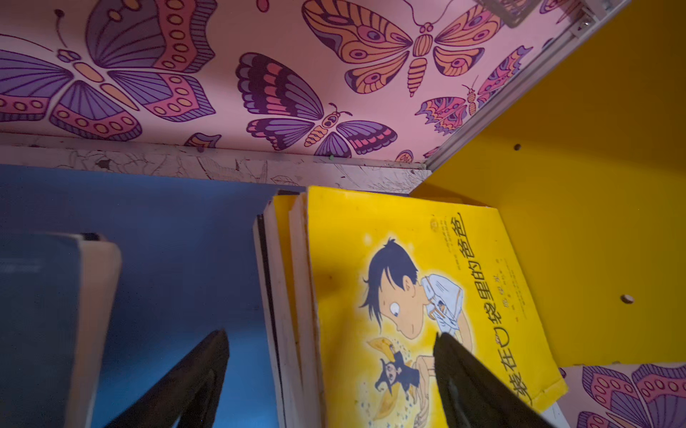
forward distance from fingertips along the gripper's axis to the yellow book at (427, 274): 6.1 centimeters
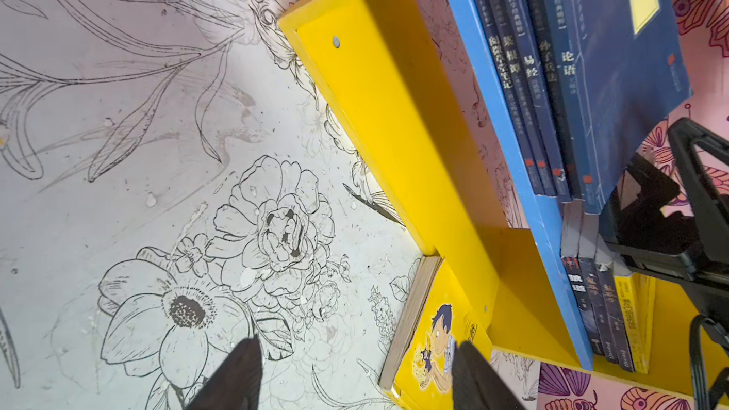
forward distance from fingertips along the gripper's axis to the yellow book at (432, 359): 19.4 centimeters
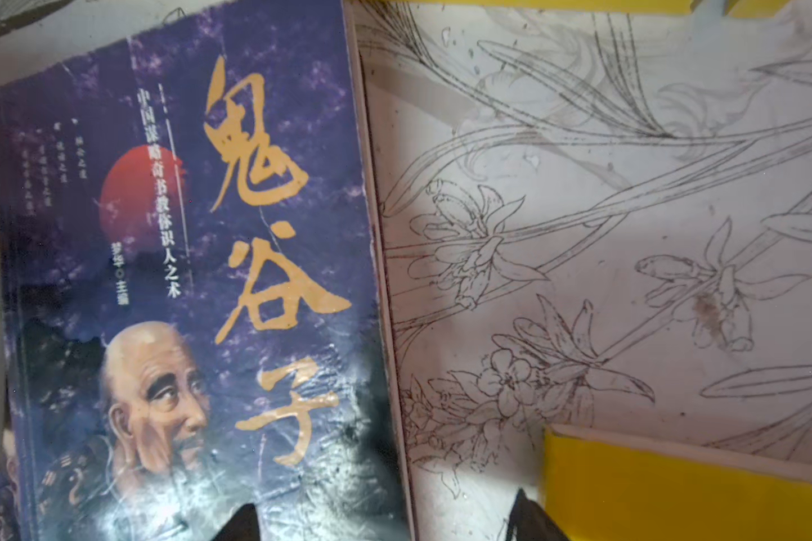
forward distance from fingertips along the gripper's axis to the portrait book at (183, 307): 6.0 centimeters
